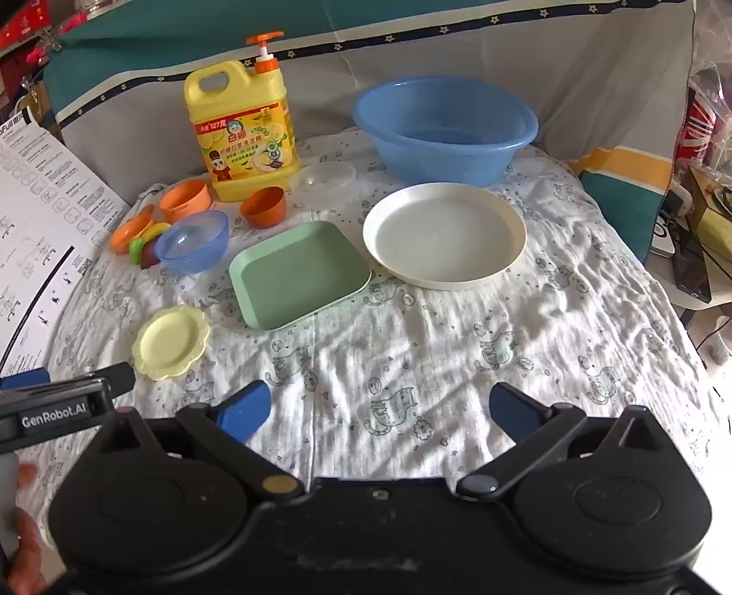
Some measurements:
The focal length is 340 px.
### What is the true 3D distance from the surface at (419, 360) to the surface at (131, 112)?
74 centimetres

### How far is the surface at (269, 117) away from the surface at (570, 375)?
48 centimetres

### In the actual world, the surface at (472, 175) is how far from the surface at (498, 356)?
26 centimetres

